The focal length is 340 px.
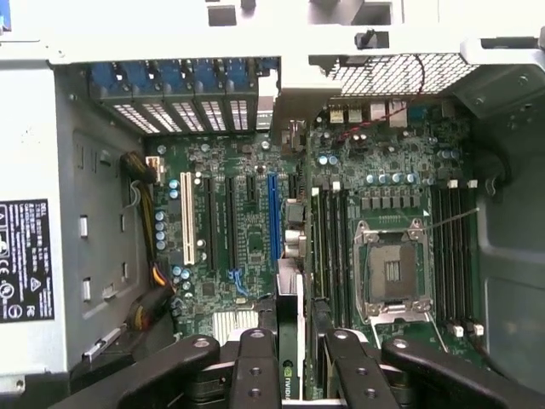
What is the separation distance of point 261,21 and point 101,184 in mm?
236

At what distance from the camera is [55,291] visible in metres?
0.178

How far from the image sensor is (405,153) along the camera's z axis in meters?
0.337

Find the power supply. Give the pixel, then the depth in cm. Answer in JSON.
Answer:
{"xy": [34, 256], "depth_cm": 17.7}

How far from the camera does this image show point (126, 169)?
11.02 inches

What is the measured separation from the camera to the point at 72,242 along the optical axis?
0.190m

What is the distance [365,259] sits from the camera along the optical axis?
0.331 metres

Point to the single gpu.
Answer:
(288, 379)

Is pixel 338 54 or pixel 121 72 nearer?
pixel 338 54

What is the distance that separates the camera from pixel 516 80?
0.758 ft

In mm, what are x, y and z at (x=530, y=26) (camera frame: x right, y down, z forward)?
(161, -113, 207)

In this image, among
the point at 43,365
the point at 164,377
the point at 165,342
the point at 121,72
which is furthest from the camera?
the point at 165,342

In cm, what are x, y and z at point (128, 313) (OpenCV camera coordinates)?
(-11.1, 8.2, 25.8)

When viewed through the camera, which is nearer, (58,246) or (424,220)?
(58,246)

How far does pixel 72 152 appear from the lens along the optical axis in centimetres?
19.5

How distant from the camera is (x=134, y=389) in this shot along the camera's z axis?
78mm

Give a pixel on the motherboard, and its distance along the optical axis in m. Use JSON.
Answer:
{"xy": [247, 246], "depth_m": 0.326}

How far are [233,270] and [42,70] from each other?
0.691ft

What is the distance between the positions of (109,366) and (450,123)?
36.4cm

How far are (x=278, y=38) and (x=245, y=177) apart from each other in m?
0.162
